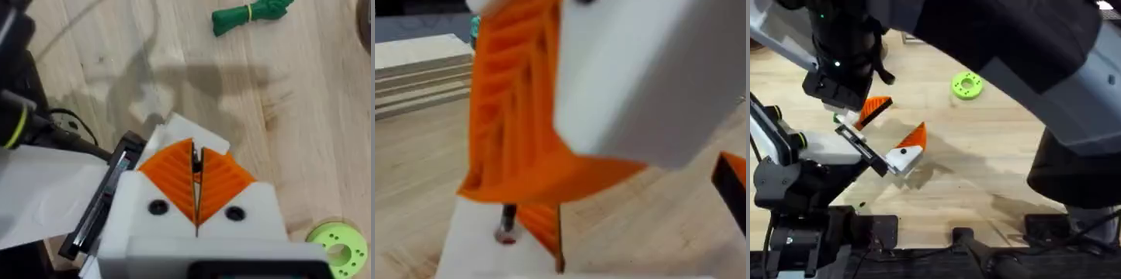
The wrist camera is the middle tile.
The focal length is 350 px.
**Which of the white holder at pixel (472, 262) or the pale wooden block at pixel (403, 68) is the shorter distance from the camera?**
The white holder.

**Which of pixel (415, 243) or the thin screw at pixel (505, 233) is the shorter distance from the camera?**
The thin screw at pixel (505, 233).

**Which of pixel (693, 70) or pixel (475, 172) is the shorter distance from the camera?**
Pixel (693, 70).

**Which of pixel (528, 220) or pixel (650, 252) is the shorter distance from the camera?**
Pixel (528, 220).

**Which of pixel (637, 124) or pixel (587, 229) is the shorter distance from the camera?**
Pixel (637, 124).

